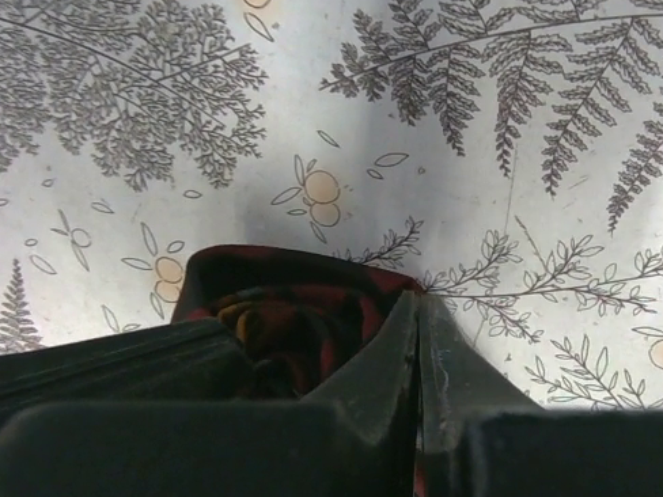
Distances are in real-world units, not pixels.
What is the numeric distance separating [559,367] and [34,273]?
0.571 ft

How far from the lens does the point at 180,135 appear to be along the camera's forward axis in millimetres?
175

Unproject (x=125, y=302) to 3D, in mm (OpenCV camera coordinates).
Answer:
(-66, 18, 206)

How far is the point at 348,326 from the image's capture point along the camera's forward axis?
0.17 meters

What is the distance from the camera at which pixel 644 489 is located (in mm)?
29

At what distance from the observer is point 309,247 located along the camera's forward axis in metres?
0.17

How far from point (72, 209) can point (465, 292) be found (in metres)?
0.13

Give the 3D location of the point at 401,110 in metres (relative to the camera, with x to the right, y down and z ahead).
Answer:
(0.018, -0.035, 0.149)

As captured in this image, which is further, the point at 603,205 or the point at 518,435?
the point at 603,205

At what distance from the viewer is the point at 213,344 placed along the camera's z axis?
0.431ft

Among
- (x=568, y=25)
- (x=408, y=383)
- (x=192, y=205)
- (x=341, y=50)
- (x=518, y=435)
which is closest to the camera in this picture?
(x=518, y=435)

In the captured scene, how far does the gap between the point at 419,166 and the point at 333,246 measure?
35 mm

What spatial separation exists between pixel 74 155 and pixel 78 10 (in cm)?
4.3

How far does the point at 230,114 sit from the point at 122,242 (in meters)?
0.06

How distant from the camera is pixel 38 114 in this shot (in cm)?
18.9

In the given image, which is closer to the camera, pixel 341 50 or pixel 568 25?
pixel 568 25

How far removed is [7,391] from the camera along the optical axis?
0.10 m

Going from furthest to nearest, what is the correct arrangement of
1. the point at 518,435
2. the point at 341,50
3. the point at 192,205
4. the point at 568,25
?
the point at 192,205 > the point at 341,50 > the point at 568,25 > the point at 518,435

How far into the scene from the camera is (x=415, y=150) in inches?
5.97

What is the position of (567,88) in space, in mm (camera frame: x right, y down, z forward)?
(56, -38, 133)

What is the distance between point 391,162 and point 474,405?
0.09 metres

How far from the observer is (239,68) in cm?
16.1

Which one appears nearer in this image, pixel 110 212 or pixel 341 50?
pixel 341 50
